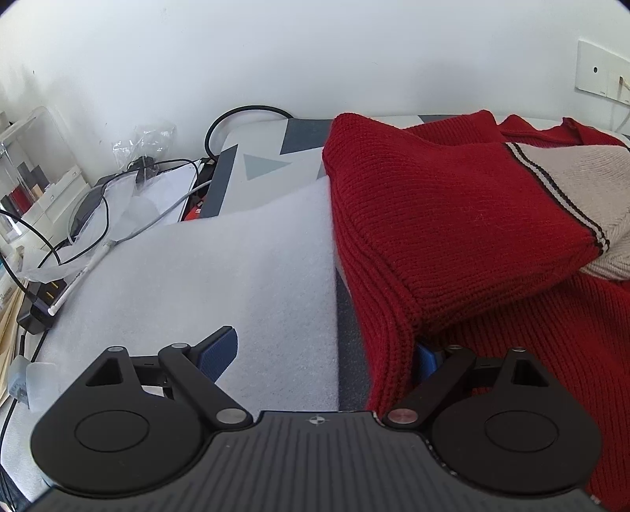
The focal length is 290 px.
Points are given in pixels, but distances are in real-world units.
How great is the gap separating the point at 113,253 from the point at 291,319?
0.215 m

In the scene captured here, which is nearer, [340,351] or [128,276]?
[340,351]

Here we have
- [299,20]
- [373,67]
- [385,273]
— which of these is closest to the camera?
[385,273]

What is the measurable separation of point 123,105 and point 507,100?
0.552m

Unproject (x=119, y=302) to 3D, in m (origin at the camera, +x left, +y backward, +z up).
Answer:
(0.166, -0.203, -0.035)

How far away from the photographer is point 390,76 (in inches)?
11.90

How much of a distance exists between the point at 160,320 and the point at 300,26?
0.339 metres

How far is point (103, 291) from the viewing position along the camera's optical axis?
0.697ft

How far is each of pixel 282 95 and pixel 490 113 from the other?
0.824 feet

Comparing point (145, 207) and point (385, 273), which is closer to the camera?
point (385, 273)

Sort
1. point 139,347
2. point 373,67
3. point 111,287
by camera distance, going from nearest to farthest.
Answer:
point 139,347
point 111,287
point 373,67

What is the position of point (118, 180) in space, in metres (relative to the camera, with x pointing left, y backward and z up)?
(0.279, -0.330, 0.113)

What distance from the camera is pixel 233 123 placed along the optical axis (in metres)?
0.345

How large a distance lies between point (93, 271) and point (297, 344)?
22.7 centimetres

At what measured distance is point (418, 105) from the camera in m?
0.327

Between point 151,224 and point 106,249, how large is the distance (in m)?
0.061

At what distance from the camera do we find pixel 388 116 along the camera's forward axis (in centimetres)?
33.0

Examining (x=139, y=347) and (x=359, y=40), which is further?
(x=359, y=40)

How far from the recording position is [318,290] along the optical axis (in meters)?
0.185

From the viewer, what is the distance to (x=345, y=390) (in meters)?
0.141

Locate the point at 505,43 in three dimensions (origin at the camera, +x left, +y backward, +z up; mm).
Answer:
(-247, -242, 286)

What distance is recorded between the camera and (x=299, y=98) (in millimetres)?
328

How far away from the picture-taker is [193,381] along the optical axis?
0.073 metres
